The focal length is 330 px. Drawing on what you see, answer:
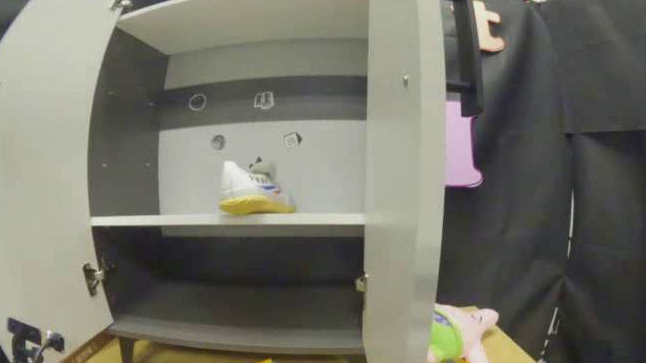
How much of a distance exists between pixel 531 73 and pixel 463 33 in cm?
99.8

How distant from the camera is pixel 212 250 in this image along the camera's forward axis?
0.69 metres

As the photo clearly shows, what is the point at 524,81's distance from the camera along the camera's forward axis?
919 millimetres

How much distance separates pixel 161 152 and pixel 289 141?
321 millimetres

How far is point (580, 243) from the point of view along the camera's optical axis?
806mm

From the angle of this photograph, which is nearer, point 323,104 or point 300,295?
point 300,295

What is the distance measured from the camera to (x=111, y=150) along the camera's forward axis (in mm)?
520

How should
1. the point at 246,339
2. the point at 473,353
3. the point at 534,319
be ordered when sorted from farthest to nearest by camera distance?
the point at 534,319
the point at 473,353
the point at 246,339

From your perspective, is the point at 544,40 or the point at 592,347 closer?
the point at 592,347

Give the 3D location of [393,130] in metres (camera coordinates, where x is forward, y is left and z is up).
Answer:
(0.246, -0.054, 0.047)

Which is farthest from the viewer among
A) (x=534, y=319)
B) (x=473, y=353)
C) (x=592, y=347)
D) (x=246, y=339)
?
(x=534, y=319)

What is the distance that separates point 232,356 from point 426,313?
0.52m

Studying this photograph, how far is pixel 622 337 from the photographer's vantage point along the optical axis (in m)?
0.53

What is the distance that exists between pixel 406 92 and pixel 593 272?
104.3 centimetres

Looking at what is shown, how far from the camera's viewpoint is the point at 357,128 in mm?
687

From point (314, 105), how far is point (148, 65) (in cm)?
41.7

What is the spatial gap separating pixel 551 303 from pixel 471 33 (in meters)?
1.16

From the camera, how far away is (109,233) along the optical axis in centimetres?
48.6

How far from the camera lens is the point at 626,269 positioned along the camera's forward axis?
23.32 inches

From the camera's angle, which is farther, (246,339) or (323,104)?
(323,104)

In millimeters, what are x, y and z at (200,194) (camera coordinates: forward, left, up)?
(709, 285, -24)

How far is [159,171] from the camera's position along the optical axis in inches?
28.09

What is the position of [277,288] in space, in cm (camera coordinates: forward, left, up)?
(62.3, 9.8, -24.6)
